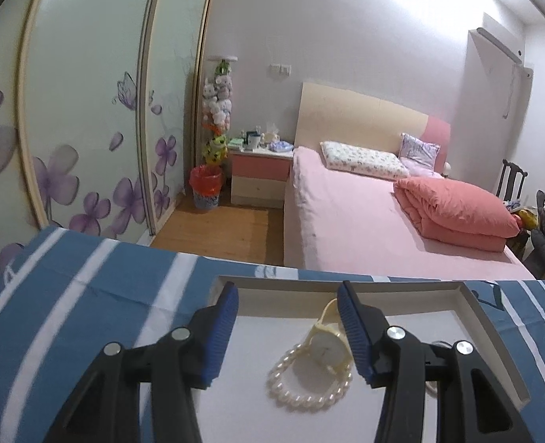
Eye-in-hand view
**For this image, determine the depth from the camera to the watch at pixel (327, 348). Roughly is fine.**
around 0.2 metres

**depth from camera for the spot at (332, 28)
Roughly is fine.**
around 1.5 metres

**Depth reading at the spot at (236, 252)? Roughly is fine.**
around 1.5 metres

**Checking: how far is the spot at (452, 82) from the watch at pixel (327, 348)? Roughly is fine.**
around 2.6 metres

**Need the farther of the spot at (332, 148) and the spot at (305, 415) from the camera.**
the spot at (332, 148)

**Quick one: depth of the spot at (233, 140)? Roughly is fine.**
around 1.8 metres

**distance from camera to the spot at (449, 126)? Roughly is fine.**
around 1.8 metres

